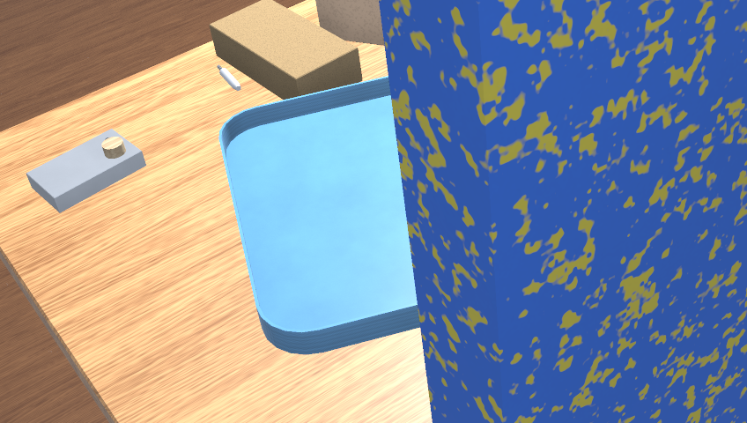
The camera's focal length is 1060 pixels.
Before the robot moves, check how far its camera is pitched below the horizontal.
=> 39 deg
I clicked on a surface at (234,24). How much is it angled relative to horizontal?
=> 0 deg
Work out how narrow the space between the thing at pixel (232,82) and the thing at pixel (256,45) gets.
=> 1.1 centimetres
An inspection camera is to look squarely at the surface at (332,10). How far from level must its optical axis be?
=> 0 deg
